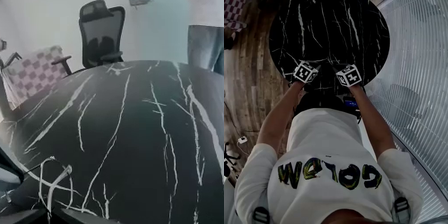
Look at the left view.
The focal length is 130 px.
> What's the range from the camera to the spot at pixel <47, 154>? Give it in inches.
8.8 inches.
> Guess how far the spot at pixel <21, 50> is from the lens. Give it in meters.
2.472 meters.
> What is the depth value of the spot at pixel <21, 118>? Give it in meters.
0.346 meters.
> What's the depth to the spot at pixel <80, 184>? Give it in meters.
0.176 meters.
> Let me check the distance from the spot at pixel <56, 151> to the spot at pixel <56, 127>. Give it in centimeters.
7.9 centimeters.
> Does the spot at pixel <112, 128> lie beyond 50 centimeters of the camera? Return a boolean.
False
